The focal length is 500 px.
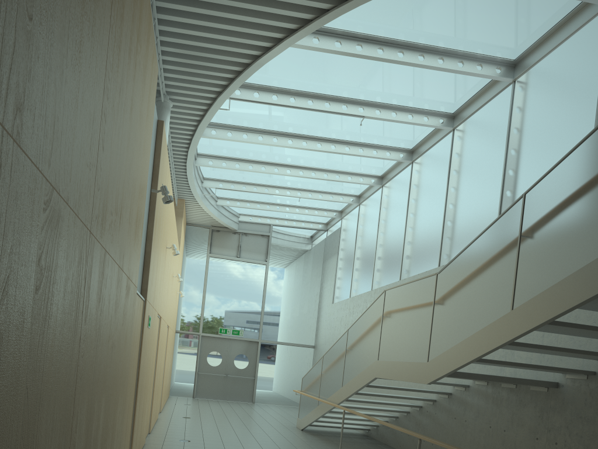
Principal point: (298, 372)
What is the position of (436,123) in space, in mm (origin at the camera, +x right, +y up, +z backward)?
(2433, 4420, -8778)

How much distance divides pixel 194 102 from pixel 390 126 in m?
3.76

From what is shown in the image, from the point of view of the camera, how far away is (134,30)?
3.23 meters

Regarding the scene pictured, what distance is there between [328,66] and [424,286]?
157 inches

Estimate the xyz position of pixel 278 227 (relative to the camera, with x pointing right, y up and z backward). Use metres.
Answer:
(-0.68, 4.94, -16.81)

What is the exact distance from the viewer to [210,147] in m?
10.7

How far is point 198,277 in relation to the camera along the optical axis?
53.5ft

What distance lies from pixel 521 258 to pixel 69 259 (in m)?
3.49

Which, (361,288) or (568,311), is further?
(361,288)

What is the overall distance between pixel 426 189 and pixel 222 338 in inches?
349

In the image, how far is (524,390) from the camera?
20.6 feet

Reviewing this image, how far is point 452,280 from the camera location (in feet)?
17.1

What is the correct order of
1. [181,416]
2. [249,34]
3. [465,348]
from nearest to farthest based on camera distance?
1. [465,348]
2. [249,34]
3. [181,416]

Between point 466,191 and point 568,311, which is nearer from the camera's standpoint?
point 568,311

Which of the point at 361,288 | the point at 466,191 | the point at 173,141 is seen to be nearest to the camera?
the point at 466,191

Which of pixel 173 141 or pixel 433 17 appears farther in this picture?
pixel 173 141

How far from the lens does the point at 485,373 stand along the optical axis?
7.13 m

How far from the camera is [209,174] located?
12.6 metres

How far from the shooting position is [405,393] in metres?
9.67

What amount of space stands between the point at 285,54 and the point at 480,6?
2.64m

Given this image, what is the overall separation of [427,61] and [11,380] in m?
7.35

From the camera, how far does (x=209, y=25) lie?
5.72m

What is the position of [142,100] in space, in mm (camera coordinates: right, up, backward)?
(-1221, 2123, -3863)
